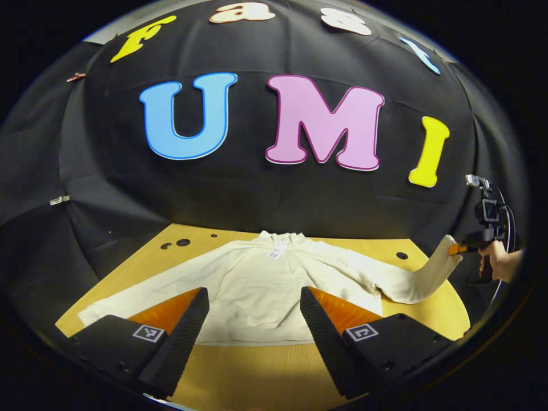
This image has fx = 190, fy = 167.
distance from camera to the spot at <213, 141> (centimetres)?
Around 48.7 centimetres
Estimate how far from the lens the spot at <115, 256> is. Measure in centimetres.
Around 57.5 centimetres
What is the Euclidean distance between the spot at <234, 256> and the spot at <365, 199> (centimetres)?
Around 47.9 centimetres
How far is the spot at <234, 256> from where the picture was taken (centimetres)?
Around 53.8 centimetres
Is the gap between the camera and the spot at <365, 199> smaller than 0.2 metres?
No
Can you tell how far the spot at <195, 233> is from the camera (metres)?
Around 0.682 metres
